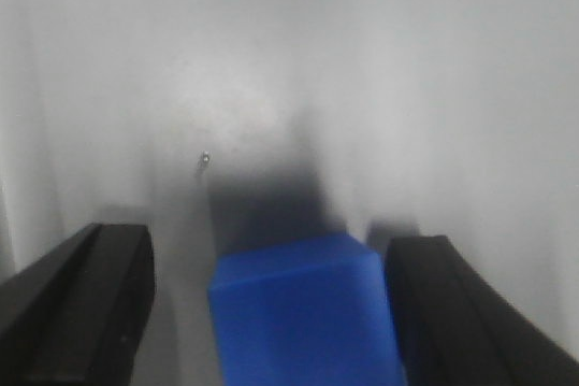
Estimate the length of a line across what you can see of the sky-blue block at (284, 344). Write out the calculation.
True size ≈ 3.5 cm
Edge pixels: (220, 357), (392, 325)
Apparent size = √((392 − 220)² + (357 − 325)²) = 175 px
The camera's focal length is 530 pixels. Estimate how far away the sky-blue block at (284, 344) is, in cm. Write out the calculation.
Depth = focal length × true size ÷ apparent size = 530 × 3.5 ÷ 175 = 10.6 cm
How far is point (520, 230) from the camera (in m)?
0.15
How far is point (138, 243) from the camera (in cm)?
11.4
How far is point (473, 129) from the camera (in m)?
0.15
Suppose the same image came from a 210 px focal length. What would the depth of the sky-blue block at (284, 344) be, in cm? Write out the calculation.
Depth = focal length × true size ÷ apparent size = 210 × 3.5 ÷ 175 = 4.2 cm
